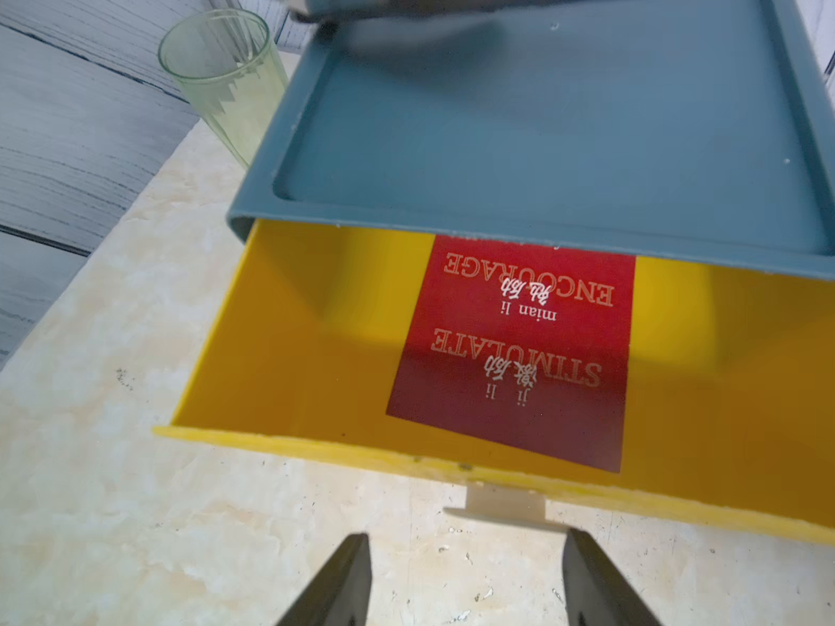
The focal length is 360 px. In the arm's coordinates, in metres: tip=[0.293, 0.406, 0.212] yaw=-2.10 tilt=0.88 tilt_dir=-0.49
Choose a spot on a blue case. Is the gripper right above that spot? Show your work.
Blue case: at (546, 139)
Going straight down, the gripper lands at: (482, 515)
Gap right in the image ≈ 0.025 m
Gap up in the image ≈ 0.113 m
Image right, in the arm's axes = (cos(yaw), sin(yaw)) = (cos(-2.10), sin(-2.10)) = (-0.505, -0.863)
Image up, in the arm's axes = (-sin(yaw), cos(yaw)) = (0.863, -0.505)
Move = gap right × image right + gap up × image up = 0.025 × (-0.505, -0.863) + 0.113 × (0.863, -0.505) = (0.085, -0.079) m
Goal = tip + move = (0.293, 0.406) + (0.085, -0.079) = (0.378, 0.327) m
Distance to move = √(0.085² + (-0.079)²) = 0.116 m
Lined up (within 0.02 m)? 0.116 ≥ 0.02, so no
